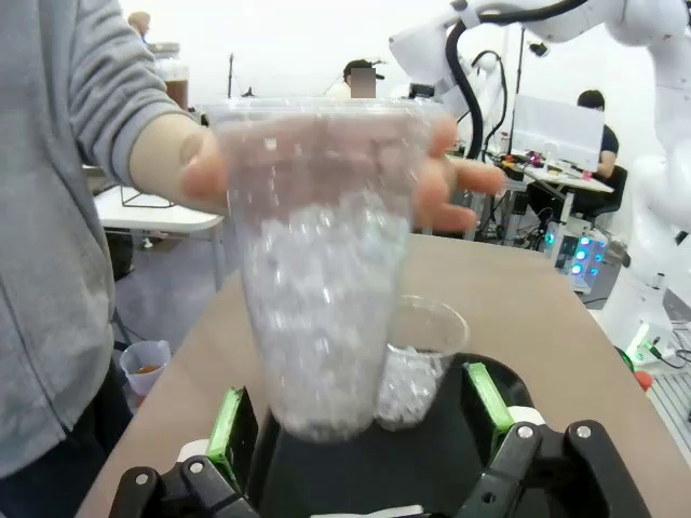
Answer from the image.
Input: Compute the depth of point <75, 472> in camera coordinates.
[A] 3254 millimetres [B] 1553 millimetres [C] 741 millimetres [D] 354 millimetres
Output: [D]
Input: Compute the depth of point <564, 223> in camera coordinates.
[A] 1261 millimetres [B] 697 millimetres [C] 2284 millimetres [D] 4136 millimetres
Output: [C]
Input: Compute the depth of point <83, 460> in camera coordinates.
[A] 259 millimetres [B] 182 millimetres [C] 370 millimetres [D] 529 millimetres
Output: [C]
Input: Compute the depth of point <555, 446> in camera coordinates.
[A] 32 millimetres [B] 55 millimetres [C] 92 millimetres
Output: [C]
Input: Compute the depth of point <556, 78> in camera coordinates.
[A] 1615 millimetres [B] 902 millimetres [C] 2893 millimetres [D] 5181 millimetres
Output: [C]
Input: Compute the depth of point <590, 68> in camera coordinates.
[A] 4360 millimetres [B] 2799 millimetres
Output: [B]
